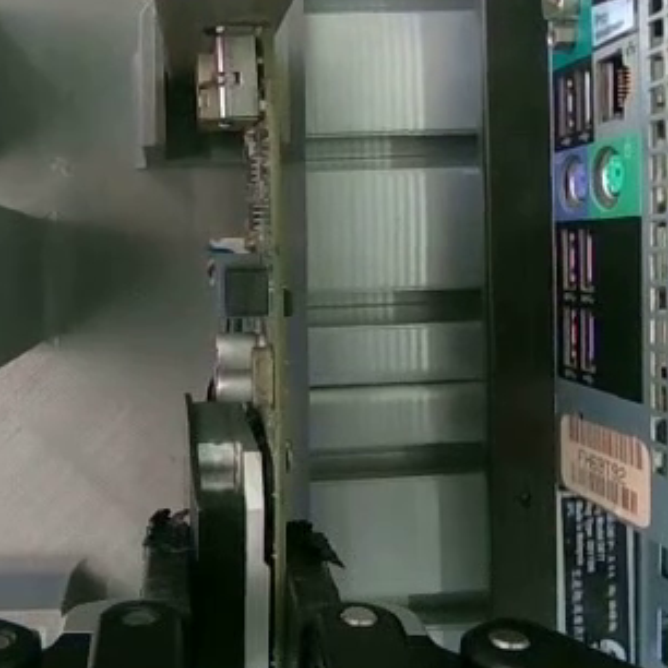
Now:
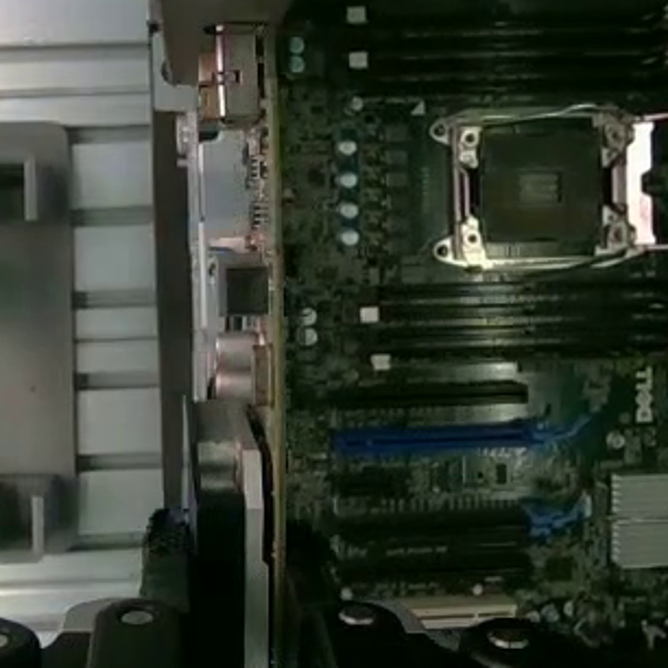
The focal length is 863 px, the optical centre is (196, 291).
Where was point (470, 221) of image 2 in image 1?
out of view
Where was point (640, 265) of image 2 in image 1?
out of view
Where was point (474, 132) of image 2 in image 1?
out of view
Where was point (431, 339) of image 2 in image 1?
out of view
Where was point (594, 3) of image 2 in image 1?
out of view
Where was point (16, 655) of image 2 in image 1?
on the gripper
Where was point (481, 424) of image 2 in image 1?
out of view
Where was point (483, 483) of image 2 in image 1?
out of view
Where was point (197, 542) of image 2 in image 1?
on the gripper
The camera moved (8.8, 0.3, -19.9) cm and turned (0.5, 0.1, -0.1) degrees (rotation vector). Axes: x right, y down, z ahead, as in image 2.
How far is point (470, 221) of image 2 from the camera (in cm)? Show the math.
Same point in image 1: out of view, so can't triangulate
Estimated depth ~ 40.1 cm
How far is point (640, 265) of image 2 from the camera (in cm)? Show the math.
Same point in image 1: out of view, so can't triangulate
Estimated depth ~ 40.4 cm
